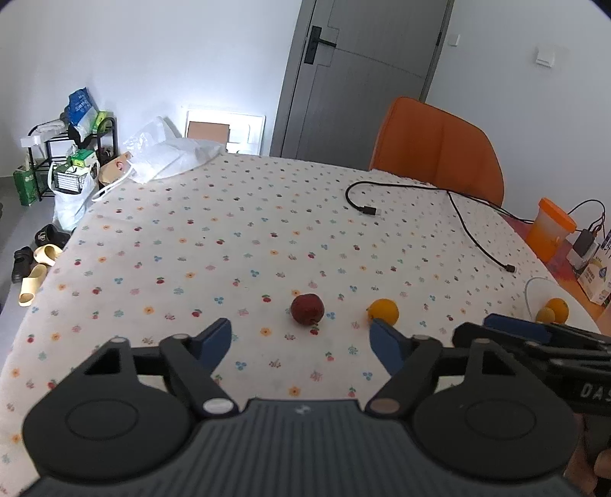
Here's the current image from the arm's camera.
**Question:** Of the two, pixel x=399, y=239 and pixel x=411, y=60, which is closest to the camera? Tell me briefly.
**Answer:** Pixel x=399, y=239 is in front.

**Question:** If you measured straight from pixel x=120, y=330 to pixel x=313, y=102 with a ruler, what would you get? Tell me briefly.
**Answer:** I get 1.61 metres.

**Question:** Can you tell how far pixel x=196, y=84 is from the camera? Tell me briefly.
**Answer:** 1.31 metres.

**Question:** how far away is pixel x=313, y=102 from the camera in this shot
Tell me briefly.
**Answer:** Pixel x=313, y=102 sits about 1.47 metres away.

